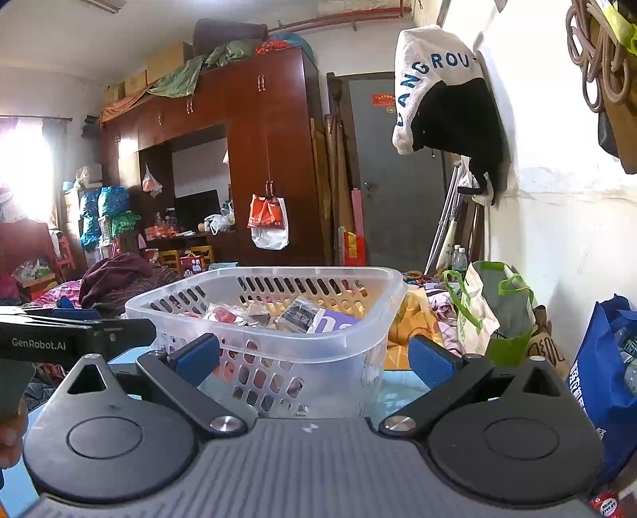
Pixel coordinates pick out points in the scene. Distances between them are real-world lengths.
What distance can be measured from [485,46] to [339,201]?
1878 mm

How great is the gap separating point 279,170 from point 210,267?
105.4 centimetres

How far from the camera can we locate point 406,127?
0.994m

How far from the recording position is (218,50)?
2.178 metres

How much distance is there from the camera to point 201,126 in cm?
242.6

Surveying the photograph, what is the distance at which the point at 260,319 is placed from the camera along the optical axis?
332mm

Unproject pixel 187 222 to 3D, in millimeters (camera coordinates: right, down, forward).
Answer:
(-1362, -480, 2969)

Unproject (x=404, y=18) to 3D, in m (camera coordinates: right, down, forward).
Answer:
(0.920, -2.531, 2.139)

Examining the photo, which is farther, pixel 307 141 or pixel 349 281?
pixel 307 141

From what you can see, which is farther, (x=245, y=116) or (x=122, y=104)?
(x=122, y=104)

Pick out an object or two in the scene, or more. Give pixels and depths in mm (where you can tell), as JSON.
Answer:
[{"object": "blue bag", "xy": [597, 382]}, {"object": "green-handled bag", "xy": [494, 314], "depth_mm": 599}]

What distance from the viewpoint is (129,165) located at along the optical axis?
2743 millimetres

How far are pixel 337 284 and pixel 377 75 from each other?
280.5 cm

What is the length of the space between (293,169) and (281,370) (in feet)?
7.564

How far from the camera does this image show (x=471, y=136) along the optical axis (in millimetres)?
980

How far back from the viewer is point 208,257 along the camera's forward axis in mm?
2641

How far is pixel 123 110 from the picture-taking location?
101.53 inches

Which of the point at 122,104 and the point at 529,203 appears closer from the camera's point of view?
the point at 529,203
